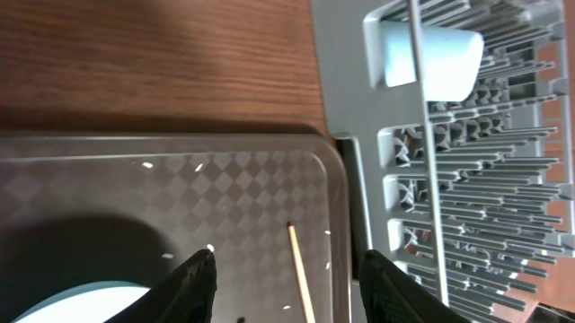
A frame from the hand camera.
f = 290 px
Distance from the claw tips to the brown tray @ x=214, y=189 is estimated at 14 cm.
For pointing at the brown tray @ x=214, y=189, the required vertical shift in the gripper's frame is down.
